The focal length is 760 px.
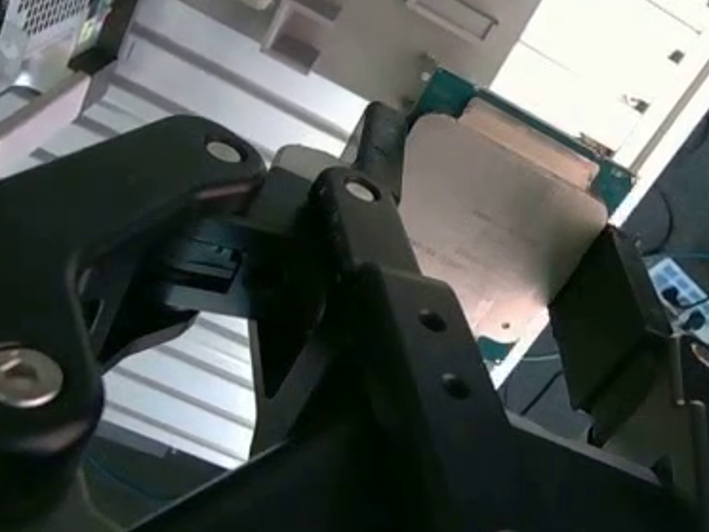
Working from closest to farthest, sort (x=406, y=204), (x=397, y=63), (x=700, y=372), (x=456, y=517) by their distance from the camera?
1. (x=456, y=517)
2. (x=700, y=372)
3. (x=406, y=204)
4. (x=397, y=63)

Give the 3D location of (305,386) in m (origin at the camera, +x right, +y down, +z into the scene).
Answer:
(-0.006, 0.015, 0.096)

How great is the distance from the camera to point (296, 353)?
0.102 metres

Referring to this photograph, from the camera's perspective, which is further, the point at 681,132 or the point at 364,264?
the point at 681,132

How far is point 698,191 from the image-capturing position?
1359 millimetres

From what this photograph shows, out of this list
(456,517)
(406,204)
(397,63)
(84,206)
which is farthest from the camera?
(397,63)

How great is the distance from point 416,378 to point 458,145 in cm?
6.8

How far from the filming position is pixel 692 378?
4.09 inches

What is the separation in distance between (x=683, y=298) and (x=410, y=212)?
1.471 meters

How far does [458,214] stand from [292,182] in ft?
0.126

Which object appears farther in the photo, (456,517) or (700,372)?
(700,372)

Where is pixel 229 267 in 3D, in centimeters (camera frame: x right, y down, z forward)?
(-1.7, 0.0, 10.5)

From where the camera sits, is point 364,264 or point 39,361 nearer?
point 39,361

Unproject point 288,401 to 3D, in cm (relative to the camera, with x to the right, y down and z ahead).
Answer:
(-0.8, 1.7, 9.8)

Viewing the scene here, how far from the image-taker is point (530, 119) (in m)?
0.134

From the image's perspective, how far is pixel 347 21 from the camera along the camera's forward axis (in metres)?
0.476

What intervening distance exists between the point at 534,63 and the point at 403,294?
1.420ft

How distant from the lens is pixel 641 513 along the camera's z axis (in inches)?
3.25

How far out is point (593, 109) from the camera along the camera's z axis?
493 millimetres

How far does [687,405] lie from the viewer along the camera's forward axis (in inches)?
3.81

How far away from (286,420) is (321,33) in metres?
0.419

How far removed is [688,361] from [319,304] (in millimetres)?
56

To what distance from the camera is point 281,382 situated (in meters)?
0.102
